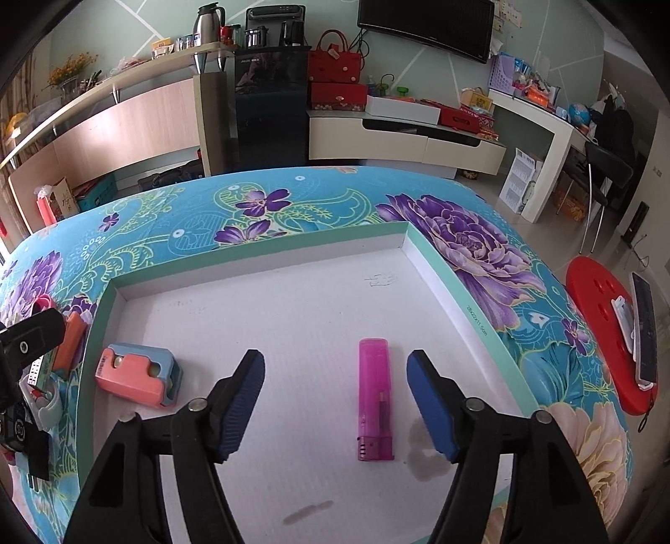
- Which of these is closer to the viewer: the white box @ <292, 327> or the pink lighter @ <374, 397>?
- the pink lighter
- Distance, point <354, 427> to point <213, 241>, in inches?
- 8.6 inches
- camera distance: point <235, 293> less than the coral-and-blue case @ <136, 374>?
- no
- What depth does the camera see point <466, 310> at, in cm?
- 17.7 centimeters
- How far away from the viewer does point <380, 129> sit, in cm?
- 112.8 centimeters
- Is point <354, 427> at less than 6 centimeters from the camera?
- no
